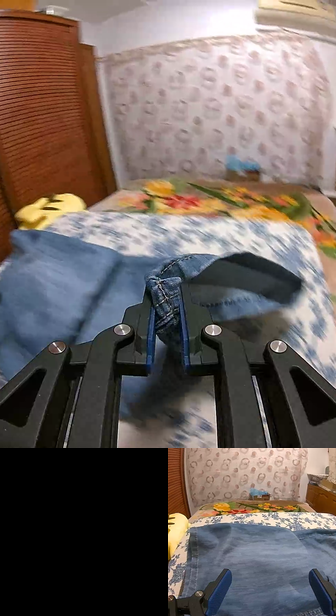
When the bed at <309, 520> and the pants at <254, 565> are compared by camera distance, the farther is the bed.
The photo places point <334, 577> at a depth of 0.18 m.
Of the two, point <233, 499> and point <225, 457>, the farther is point <233, 499>.
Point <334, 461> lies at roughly 1.40 m from the camera.
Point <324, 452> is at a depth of 1.60 m.
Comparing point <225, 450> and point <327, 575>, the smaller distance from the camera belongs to point <327, 575>.
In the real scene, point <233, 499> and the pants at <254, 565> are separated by 2.02 m, point to point.
